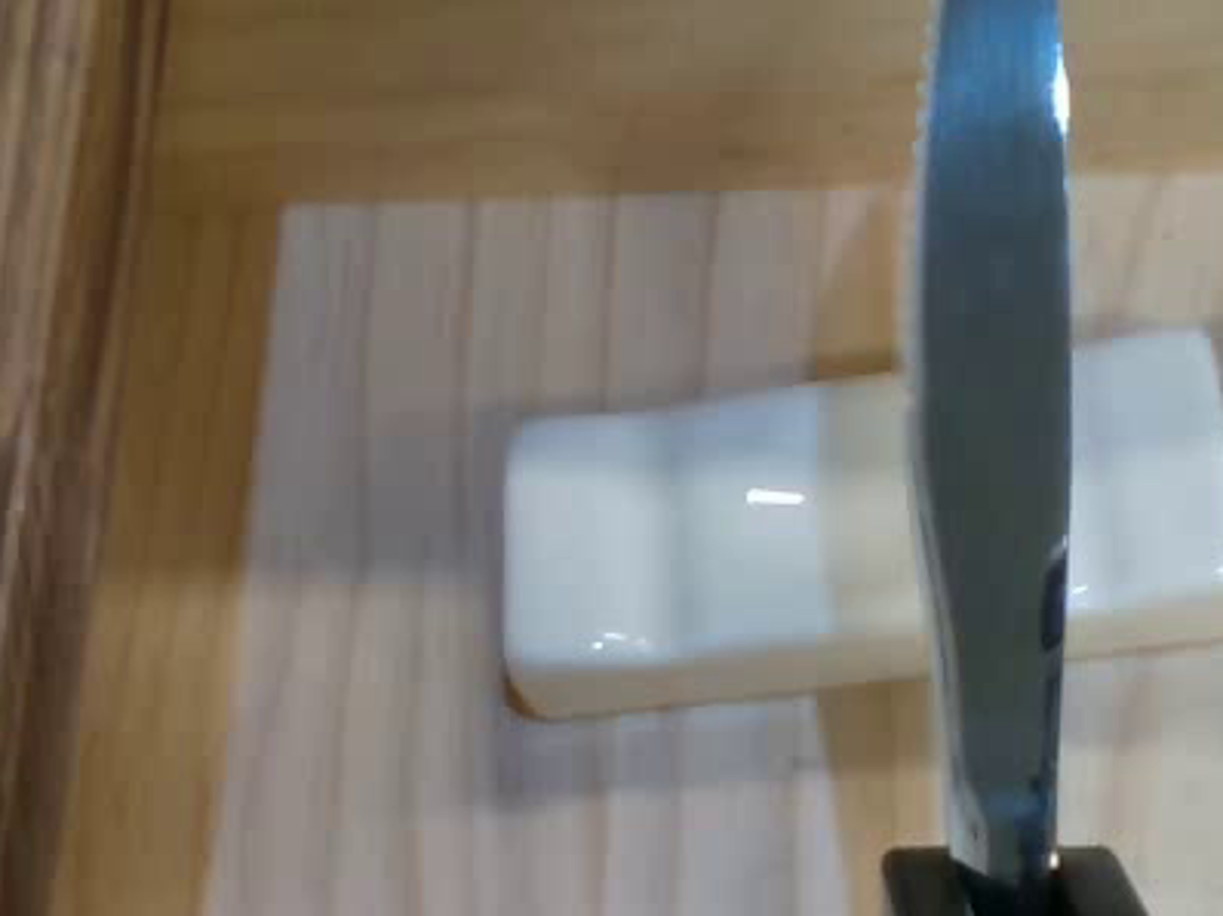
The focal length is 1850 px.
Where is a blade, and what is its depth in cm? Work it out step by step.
Location: (987, 302)
Endpoints: (917, 390), (1067, 390)
Span in the image = 1067 − 917 = 150 px
Real span ≈ 1.2 cm
Depth = focal length × real span / span in the image = 1850 × 1.2 / 150 = 14.8 cm
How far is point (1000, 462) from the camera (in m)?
0.154
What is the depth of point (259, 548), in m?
0.298
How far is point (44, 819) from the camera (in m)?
0.184
